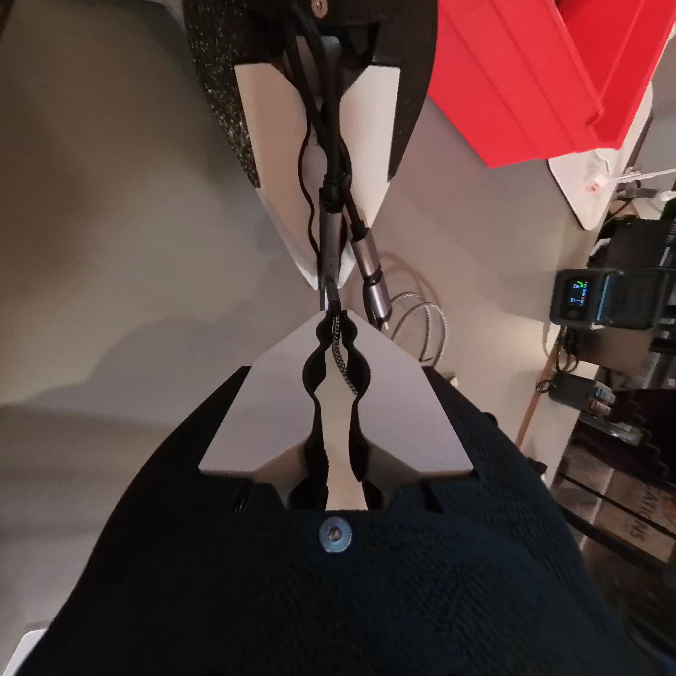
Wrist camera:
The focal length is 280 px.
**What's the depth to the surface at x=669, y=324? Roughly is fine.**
119 centimetres

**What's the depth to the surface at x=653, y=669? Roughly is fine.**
230 centimetres

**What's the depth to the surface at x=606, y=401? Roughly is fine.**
42 centimetres

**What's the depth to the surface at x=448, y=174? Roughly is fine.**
27 centimetres

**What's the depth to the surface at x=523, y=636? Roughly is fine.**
4 centimetres

